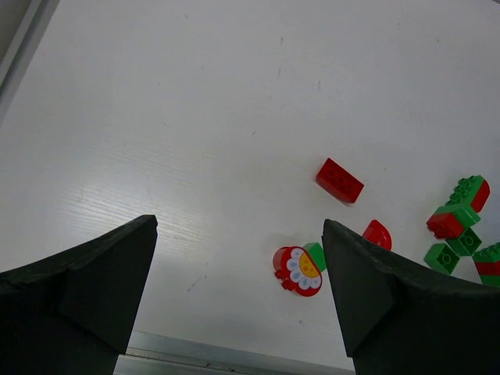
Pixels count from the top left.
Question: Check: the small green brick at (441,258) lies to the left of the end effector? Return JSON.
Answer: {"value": false}

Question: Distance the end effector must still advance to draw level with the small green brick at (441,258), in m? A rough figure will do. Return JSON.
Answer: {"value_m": 0.12}

